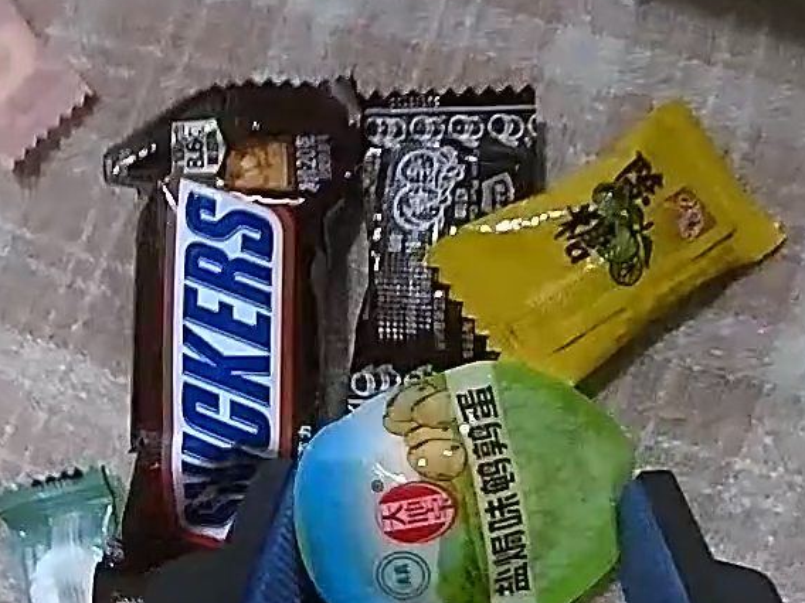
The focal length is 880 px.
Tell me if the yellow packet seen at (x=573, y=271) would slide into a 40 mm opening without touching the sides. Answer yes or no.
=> Yes.
